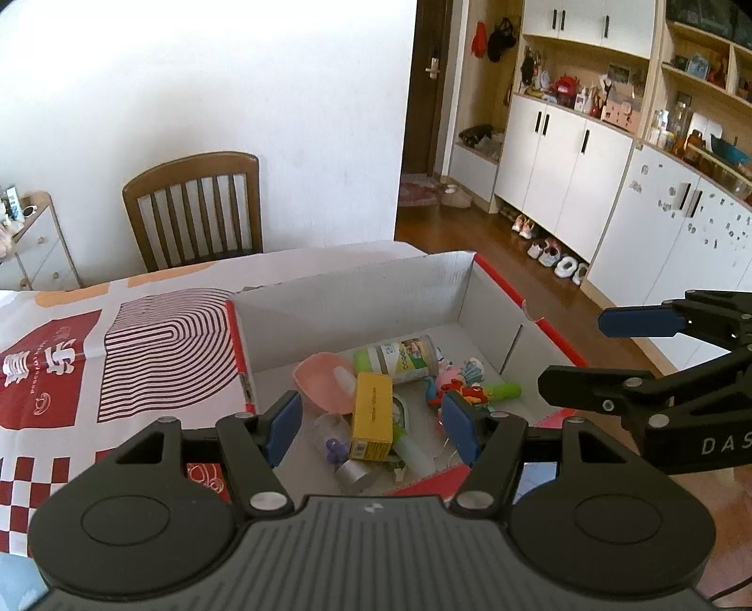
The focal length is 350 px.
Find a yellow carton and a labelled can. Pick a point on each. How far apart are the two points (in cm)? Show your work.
Yellow carton: at (372, 416), depth: about 26.4 cm
Labelled can: at (402, 360), depth: about 34.0 cm
Difference in the image plane: about 4.5 cm
Depth difference = 34.0 - 26.4 = 7.6 cm
Total distance = sqrt(difference in the image plane^2 + depth difference^2) = sqrt(4.5^2 + 7.6^2) = 8.8 cm
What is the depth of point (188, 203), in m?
0.998
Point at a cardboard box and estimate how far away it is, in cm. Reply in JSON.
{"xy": [357, 301], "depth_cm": 37.0}
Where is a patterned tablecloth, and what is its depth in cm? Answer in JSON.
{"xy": [71, 357], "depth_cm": 33.9}
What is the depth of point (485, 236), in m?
2.291
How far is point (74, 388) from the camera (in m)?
0.314
